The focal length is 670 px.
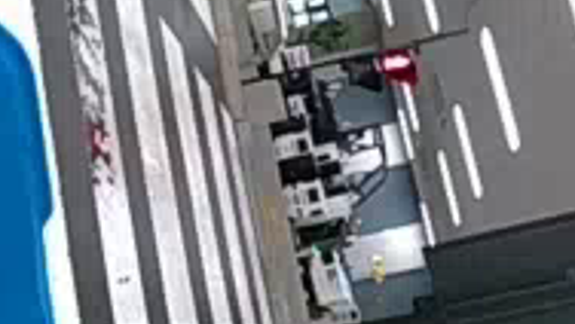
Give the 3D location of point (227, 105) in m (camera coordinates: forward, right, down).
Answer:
(6.824, -0.623, -0.562)

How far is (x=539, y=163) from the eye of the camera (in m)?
5.900

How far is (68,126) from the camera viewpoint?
2.605 metres

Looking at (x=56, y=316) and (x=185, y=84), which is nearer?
(x=56, y=316)

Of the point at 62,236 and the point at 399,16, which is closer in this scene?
the point at 62,236

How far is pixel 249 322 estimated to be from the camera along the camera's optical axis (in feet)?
17.399

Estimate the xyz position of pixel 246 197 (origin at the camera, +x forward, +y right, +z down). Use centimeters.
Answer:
(666.3, -42.8, 35.9)

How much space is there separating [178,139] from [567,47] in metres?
2.734

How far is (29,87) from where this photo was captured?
436mm

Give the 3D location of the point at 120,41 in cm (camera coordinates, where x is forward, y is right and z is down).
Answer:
(354.9, -89.3, -63.9)

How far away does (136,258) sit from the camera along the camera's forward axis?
299.2 centimetres

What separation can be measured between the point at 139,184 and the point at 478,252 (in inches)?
80.20

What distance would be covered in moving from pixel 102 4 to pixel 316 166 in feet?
18.316

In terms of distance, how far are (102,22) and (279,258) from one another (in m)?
4.487

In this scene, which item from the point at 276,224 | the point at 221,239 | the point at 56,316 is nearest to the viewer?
the point at 56,316

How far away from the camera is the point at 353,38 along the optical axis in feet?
27.223

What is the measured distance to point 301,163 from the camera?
8749 mm

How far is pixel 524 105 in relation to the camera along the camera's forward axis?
6028 mm

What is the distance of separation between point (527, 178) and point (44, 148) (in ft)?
20.619

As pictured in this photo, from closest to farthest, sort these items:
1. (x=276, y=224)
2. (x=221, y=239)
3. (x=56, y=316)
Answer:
(x=56, y=316), (x=221, y=239), (x=276, y=224)

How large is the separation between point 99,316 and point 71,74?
3.344ft

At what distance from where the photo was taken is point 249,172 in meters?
7.273

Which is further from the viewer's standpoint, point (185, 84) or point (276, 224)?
point (276, 224)
